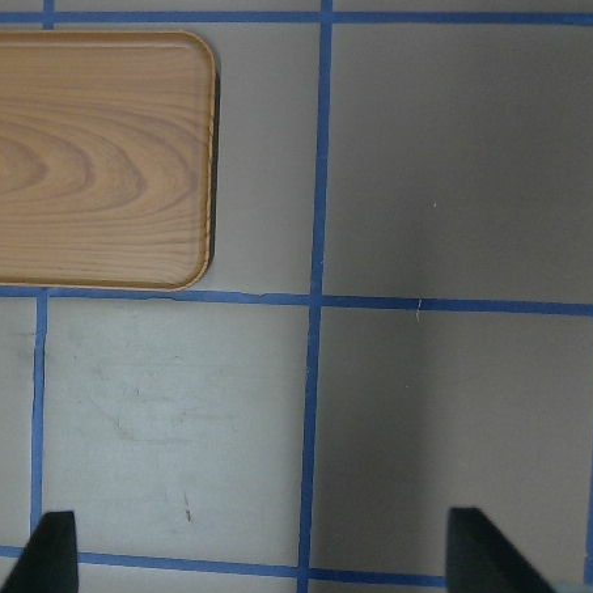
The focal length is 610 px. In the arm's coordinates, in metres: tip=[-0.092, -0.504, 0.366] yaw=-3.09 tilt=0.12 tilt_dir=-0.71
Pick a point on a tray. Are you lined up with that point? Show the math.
Tray: at (39, 156)
Where the gripper would land: (261, 361)
Offset right in the picture ~ -0.193 m
Offset up in the picture ~ 0.181 m
Picture right, in the arm's axes = (cos(yaw), sin(yaw)) = (cos(-3.09), sin(-3.09)) = (-0.999, -0.052)
Picture up, in the arm's axes = (-sin(yaw), cos(yaw)) = (0.052, -0.999)
Move = offset right * picture right + offset up * picture up = -0.193 * (-0.999, -0.052) + 0.181 * (0.052, -0.999) = (0.202, -0.171) m
Target = tip + move = (-0.092, -0.504) + (0.202, -0.171) = (0.110, -0.675) m
Length of the move = sqrt(0.202**2 + (-0.171)**2) = 0.265 m
Lined up (within 0.02 m)? 0.265 >= 0.02, so no
